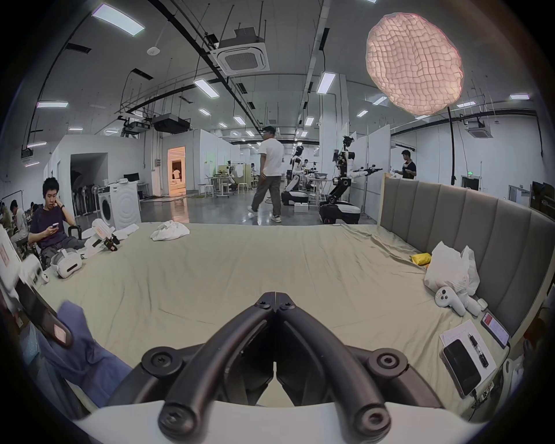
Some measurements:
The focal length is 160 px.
The spot at pixel 173,215 is how far from the camera?
~11.8 feet

Tell me if the spot at pixel 178,257 is farther away than the spot at pixel 289,121. Return a boolean.
false

Between the spot at pixel 274,260 and the spot at pixel 149,174, which is nearer the lens?
the spot at pixel 274,260

